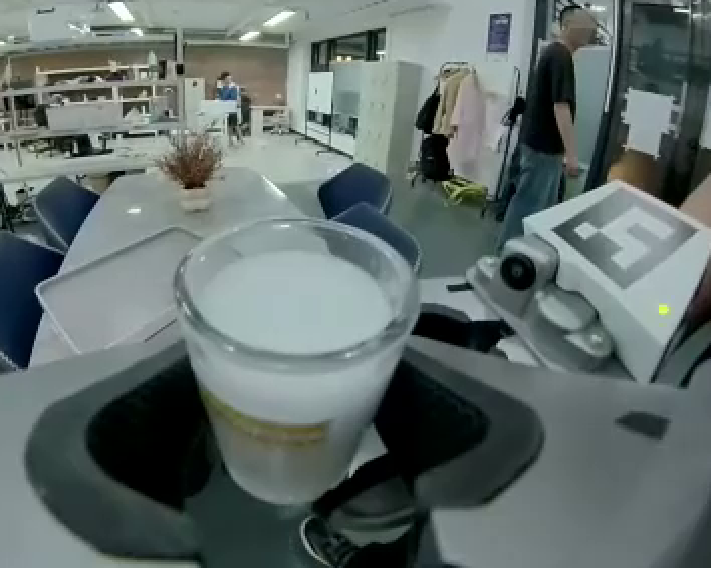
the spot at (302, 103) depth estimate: 517 centimetres
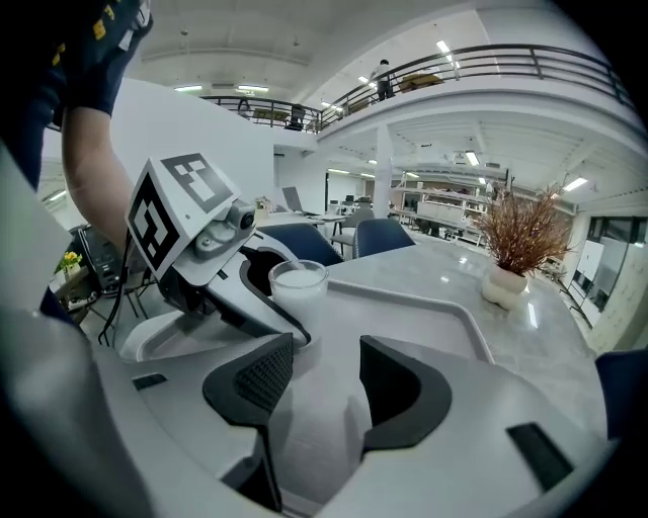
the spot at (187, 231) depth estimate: 7 centimetres
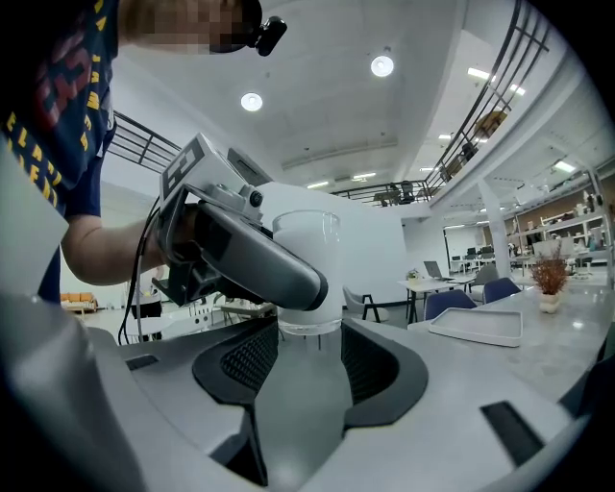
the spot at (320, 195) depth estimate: 340 centimetres
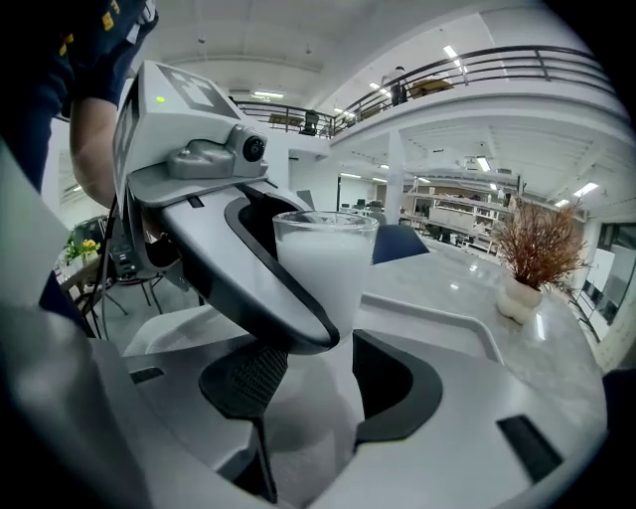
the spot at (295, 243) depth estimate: 8 centimetres
